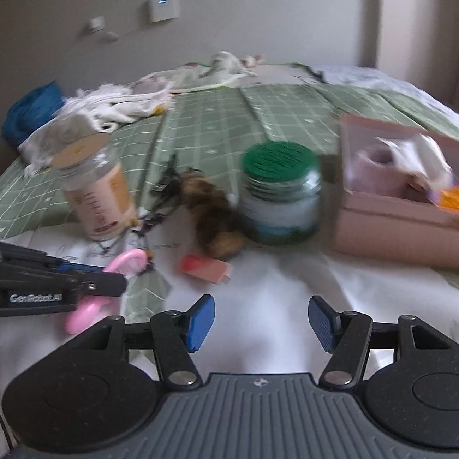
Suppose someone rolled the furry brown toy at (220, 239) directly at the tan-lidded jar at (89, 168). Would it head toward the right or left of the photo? Left
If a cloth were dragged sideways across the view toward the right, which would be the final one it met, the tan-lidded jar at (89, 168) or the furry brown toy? The furry brown toy
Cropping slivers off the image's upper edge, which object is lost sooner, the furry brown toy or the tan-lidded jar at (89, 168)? The tan-lidded jar
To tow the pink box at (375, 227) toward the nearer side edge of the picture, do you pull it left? No
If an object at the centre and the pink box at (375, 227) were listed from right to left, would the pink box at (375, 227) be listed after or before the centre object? Before
